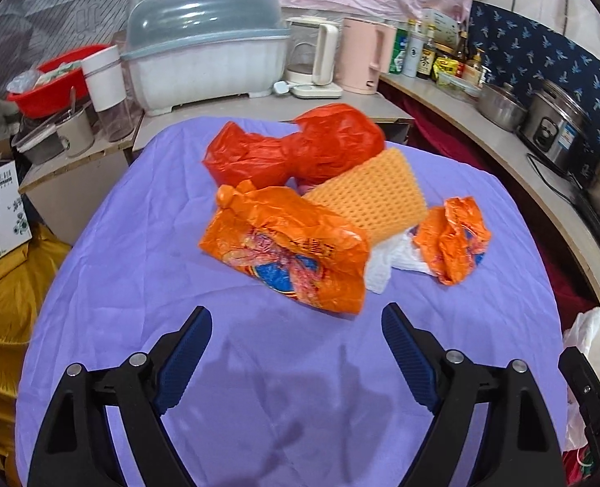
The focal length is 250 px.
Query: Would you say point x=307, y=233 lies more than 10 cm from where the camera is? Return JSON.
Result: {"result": true}
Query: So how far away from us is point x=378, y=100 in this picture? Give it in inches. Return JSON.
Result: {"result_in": 25.1}
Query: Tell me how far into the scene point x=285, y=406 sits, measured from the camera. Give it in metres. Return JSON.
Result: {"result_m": 0.156}
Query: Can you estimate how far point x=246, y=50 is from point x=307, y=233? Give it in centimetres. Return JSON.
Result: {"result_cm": 48.7}
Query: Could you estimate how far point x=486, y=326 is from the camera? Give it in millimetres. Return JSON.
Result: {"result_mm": 208}
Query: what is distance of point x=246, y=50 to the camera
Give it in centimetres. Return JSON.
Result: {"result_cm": 42.3}
